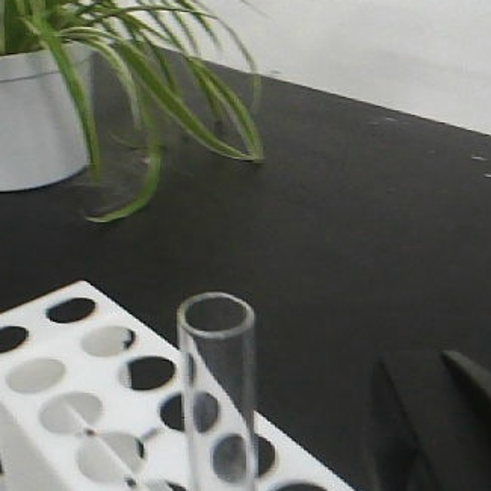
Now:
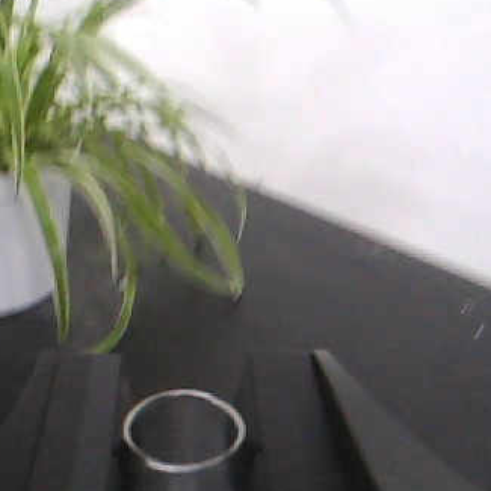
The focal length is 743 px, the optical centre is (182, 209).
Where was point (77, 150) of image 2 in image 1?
[95, 27]
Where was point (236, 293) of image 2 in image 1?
[256, 158]
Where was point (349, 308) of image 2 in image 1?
[364, 164]
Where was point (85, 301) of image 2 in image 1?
[113, 174]
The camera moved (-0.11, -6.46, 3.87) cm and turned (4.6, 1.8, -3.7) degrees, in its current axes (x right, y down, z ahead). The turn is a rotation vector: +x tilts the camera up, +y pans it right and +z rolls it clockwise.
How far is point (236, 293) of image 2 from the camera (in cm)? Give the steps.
Same point in image 1: (256, 158)
Lens distortion: small
Without the rotation = (256, 158) rotated by (-4.6, -1.8, 3.7) degrees = (234, 222)
Shift in y = 222 − 293 = -71 px
Pixels from centre = 222 − 209 = 13 px
Depth = (focal length × move down − pixels from centre × move ahead) / shift = (743 × (-6.46) − 13 × 3.87) / (-71) = (-4799.78 − 50.31) / (-71) = -4850.09 / (-71) = 68.3 cm
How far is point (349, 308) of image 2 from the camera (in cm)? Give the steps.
Same point in image 1: (364, 164)
Lens distortion: small
Without the rotation = (364, 164) rotated by (-4.6, -1.8, 3.7) degrees = (340, 235)
Shift in y = 235 − 308 = -73 px
Pixels from centre = 235 − 209 = 26 px
Depth = (focal length × move down − pixels from centre × move ahead) / shift = (743 × (-6.46) − 26 × 3.87) / (-73) = (-4799.78 − 100.62) / (-73) = -4900.4 / (-73) = 67.1 cm
